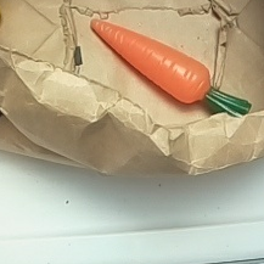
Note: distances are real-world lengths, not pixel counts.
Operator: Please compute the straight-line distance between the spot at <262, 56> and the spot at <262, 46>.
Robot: 0.7 cm
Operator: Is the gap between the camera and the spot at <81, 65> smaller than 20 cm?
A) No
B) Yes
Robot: A
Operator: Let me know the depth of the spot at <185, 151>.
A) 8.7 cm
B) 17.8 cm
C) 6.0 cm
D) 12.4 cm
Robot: B
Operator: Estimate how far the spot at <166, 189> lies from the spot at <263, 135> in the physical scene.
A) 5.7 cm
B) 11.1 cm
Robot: B
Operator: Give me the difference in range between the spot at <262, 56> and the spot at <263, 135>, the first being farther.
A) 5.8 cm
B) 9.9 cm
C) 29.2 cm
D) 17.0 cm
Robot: B
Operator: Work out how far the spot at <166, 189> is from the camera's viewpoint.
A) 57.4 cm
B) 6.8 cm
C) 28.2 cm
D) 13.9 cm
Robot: C
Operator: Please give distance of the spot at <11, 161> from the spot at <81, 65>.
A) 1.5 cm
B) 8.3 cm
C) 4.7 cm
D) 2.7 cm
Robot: B
